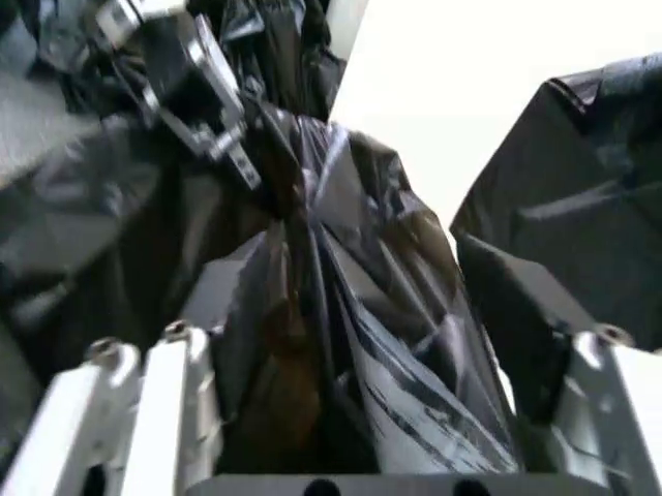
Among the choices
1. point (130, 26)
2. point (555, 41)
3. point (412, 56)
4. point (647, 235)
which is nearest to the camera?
point (130, 26)

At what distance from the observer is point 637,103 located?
28.3 cm

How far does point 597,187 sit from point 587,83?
2.94 inches

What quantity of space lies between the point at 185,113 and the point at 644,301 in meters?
0.391

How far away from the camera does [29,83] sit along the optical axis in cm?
74.3

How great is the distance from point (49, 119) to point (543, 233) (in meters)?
0.914

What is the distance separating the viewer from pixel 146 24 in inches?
7.23

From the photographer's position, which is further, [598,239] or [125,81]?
[125,81]

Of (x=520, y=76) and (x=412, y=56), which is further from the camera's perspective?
(x=412, y=56)

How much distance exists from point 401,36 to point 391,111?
104 millimetres

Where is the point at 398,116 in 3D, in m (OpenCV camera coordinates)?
(0.136, -0.190, 0.638)

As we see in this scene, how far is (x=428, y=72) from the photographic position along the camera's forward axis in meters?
0.581

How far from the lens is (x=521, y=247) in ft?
1.252

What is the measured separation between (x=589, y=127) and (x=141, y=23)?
37.4 cm

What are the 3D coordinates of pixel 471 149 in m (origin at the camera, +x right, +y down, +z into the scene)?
(0.219, -0.114, 0.509)

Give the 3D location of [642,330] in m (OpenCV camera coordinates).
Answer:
(0.283, 0.054, 0.297)

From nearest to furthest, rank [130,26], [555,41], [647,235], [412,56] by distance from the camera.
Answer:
[130,26] → [647,235] → [555,41] → [412,56]

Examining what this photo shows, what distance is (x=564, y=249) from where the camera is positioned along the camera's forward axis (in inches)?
13.69

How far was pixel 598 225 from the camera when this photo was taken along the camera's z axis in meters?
0.322

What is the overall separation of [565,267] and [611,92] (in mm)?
130

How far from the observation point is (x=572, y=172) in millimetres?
334

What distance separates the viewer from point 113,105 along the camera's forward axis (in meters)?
0.744
